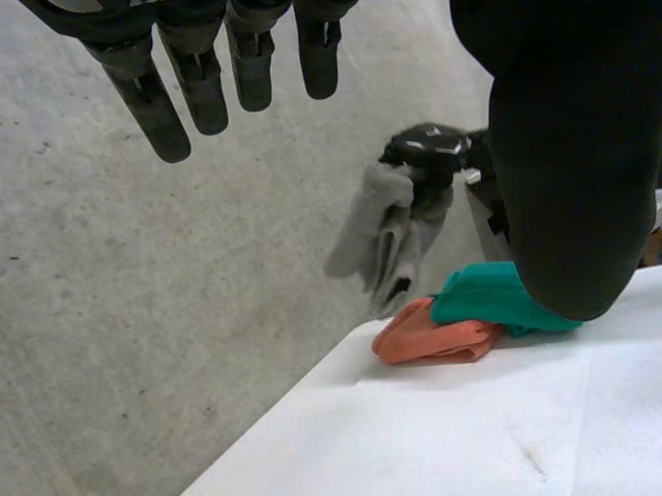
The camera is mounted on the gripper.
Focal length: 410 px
Depth reading at pixel (150, 249)? I need it in mm.
=> 690
what depth is the grey concrete wall seen at (125, 290) at
I need it in mm.
=> 645
how far pixel (150, 249) from the grey concrete wall seen at (125, 290)
I need it in mm.
=> 83
Depth to pixel (120, 115), please. I need it in mm.
=> 708
Which is farther from the spot the photo was taken from, pixel (320, 285) or pixel (37, 248)?
=> pixel (320, 285)
